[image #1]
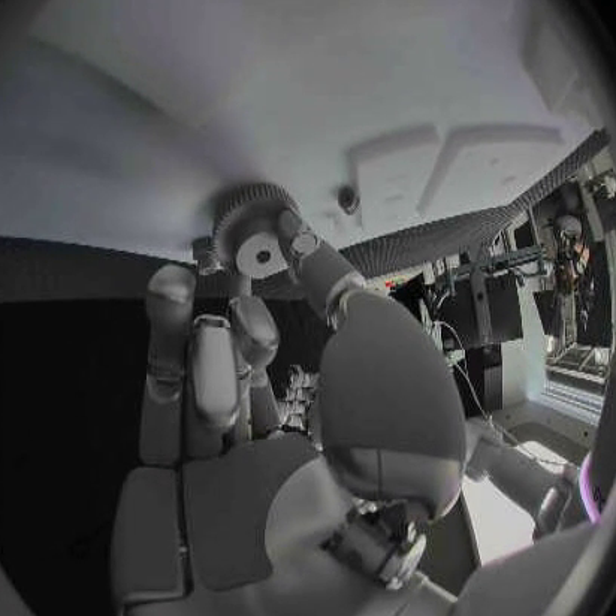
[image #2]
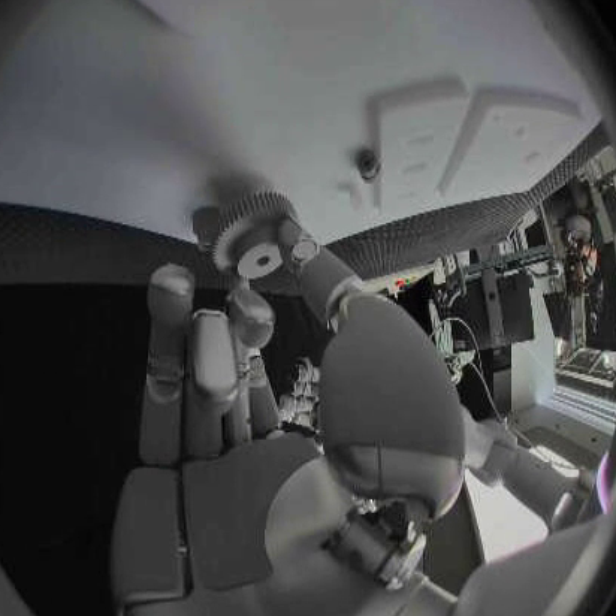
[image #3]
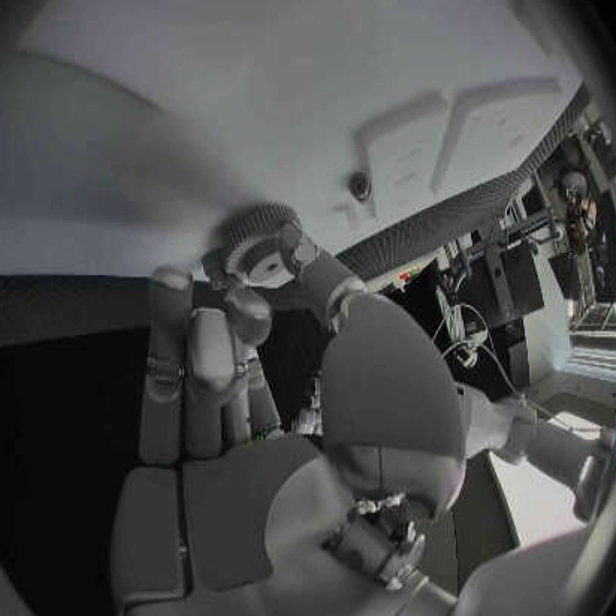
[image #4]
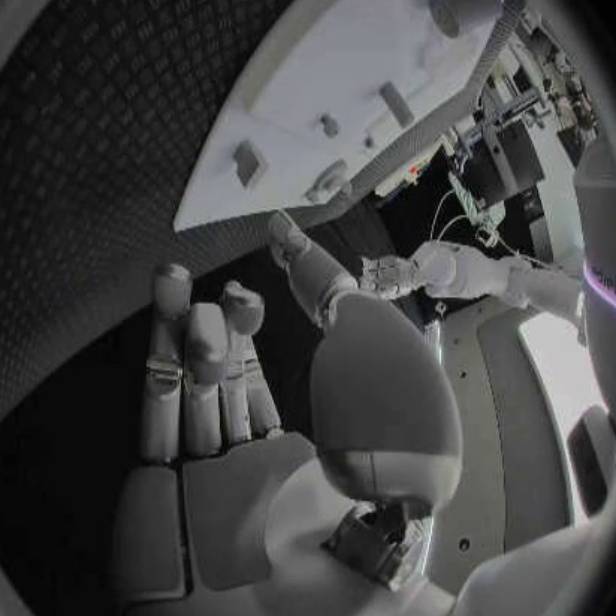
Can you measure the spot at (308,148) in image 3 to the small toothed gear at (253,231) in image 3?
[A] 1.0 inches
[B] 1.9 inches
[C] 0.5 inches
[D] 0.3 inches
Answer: B
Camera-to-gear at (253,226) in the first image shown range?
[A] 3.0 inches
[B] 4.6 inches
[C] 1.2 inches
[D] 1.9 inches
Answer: B
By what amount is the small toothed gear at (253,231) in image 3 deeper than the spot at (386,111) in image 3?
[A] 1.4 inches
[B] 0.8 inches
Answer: A
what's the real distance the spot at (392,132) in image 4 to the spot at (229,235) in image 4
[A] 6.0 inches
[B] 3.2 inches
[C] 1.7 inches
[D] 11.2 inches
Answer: D
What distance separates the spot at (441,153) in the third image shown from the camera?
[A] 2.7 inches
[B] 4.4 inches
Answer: B
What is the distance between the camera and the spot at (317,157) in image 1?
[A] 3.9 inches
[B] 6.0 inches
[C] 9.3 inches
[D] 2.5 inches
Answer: A
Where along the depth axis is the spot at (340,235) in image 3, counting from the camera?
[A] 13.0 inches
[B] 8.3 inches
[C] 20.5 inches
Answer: B
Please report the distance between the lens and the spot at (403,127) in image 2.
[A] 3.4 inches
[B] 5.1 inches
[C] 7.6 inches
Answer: A
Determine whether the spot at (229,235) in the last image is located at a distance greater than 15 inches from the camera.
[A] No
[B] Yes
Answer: A
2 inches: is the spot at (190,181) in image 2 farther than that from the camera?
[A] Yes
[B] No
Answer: A
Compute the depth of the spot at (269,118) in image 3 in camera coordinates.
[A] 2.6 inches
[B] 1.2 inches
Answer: A
